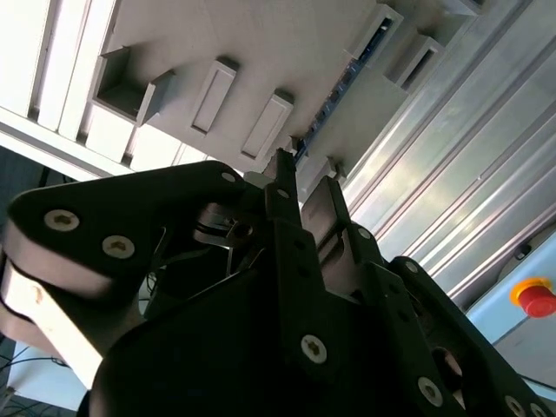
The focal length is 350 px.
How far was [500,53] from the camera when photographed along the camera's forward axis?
0.811 feet

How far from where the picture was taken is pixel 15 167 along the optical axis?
116.8 centimetres

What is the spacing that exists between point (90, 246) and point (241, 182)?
2.25 inches

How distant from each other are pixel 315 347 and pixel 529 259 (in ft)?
1.075

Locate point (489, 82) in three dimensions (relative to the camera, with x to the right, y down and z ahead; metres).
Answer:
(0.161, -0.093, 0.257)

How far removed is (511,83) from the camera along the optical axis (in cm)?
25.8

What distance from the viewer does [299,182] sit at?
11.73 inches

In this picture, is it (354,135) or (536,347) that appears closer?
(354,135)

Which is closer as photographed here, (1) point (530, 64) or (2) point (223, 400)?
(2) point (223, 400)

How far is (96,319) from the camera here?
69 millimetres

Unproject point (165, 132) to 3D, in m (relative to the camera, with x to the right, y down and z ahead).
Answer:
(-0.090, -0.059, 0.279)

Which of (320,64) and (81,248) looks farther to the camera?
(320,64)

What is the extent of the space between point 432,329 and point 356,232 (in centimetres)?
4.1

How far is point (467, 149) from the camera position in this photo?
0.940 feet

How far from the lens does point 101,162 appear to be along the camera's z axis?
0.990 feet

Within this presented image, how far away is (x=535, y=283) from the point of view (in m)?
0.310

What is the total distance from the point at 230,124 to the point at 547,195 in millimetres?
288

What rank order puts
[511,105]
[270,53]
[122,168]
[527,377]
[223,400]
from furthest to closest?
[527,377]
[122,168]
[511,105]
[270,53]
[223,400]

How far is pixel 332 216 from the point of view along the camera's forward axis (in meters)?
0.139

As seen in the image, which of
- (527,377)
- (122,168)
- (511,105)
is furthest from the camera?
(527,377)

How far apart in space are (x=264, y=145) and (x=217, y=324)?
214 mm

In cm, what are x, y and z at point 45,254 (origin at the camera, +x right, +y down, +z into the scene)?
(-4.5, 1.0, 6.6)
